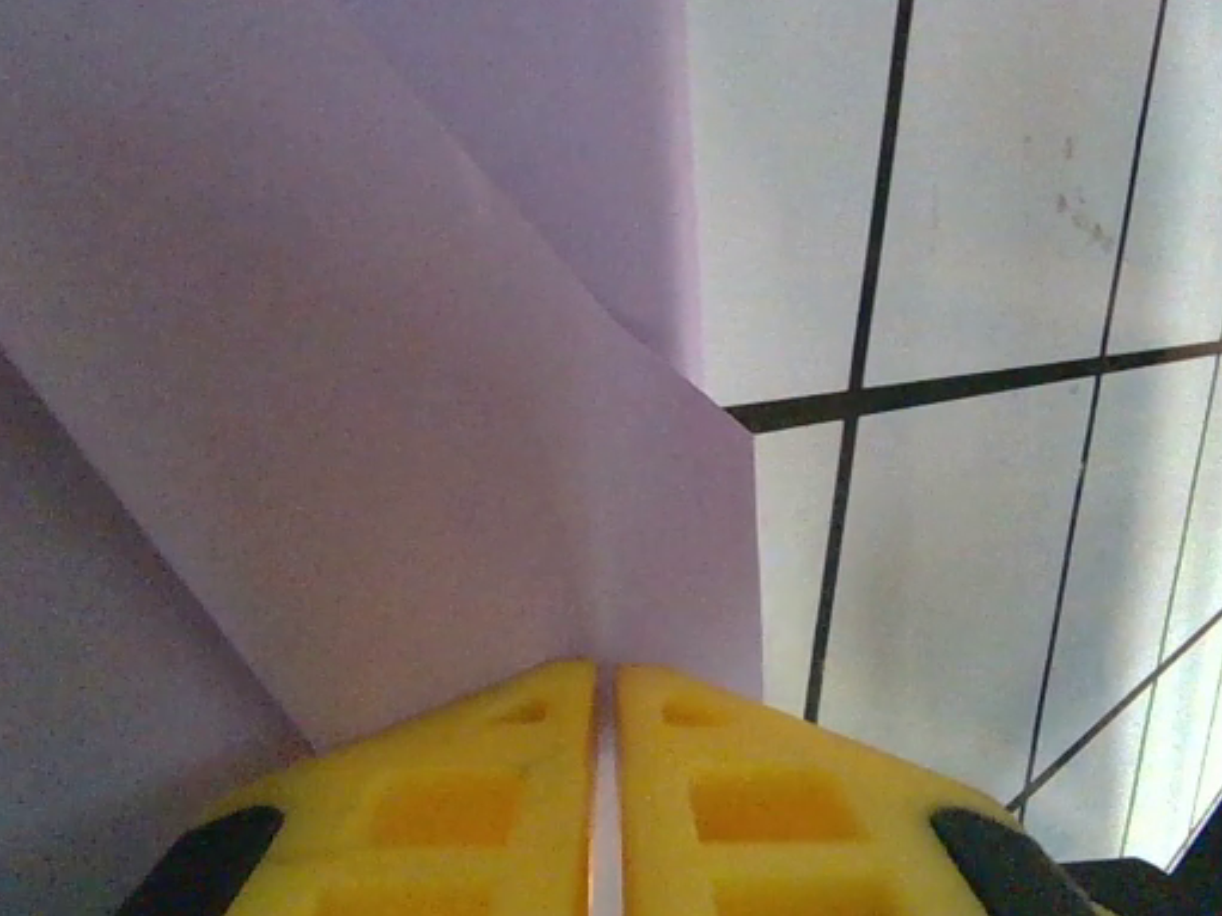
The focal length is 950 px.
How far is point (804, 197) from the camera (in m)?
0.114
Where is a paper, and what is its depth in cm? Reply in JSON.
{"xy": [414, 469], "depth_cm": 8.0}
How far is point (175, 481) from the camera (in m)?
0.068
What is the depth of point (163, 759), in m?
0.071
